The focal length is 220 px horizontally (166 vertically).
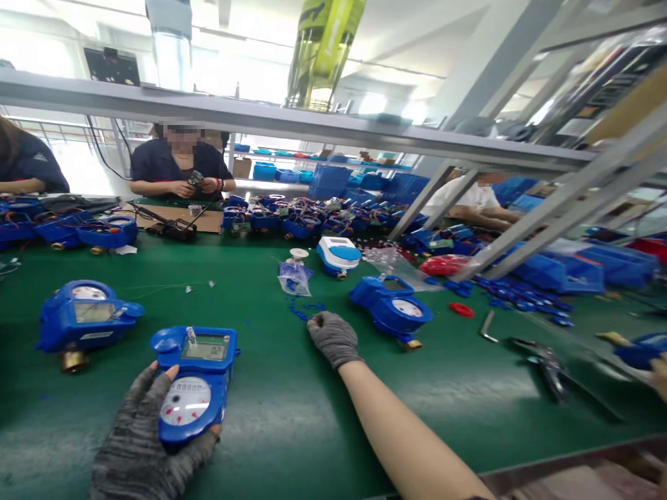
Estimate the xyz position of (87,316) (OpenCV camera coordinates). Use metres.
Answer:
(-0.366, 0.138, 0.224)

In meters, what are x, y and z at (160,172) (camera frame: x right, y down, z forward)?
(-0.837, -0.527, 0.856)

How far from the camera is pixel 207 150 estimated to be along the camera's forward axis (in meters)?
0.910

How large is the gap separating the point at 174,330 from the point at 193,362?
0.058 metres

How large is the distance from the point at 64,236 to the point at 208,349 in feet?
2.008

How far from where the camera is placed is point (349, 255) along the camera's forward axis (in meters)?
0.667

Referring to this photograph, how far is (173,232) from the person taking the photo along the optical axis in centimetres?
68.0

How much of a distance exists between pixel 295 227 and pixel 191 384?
0.678 meters

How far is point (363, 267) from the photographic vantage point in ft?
2.564

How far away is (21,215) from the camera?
0.345 m

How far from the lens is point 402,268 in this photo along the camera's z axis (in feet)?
2.946

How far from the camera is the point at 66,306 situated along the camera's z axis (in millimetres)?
206

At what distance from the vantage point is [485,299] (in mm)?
888

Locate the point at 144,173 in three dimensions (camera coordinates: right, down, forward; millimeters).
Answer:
(-900, -512, 814)

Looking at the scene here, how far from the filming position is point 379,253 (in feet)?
3.120

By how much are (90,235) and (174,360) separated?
536 millimetres
